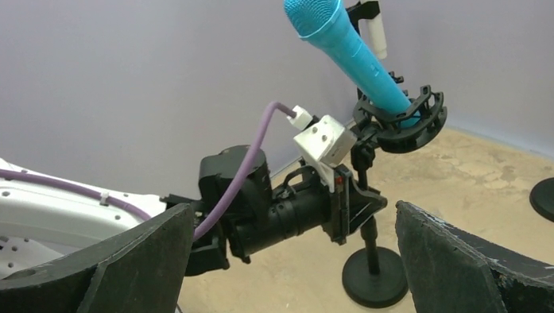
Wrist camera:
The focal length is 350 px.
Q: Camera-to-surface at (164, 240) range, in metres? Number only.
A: 0.117
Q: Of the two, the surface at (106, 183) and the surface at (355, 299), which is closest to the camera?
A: surface at (355, 299)
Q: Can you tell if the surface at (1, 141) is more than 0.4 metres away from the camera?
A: Yes
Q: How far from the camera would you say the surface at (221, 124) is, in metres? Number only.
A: 0.784
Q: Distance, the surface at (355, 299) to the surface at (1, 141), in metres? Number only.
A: 0.616
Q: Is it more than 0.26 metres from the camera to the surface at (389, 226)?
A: Yes
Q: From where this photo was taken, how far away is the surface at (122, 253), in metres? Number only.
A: 0.093
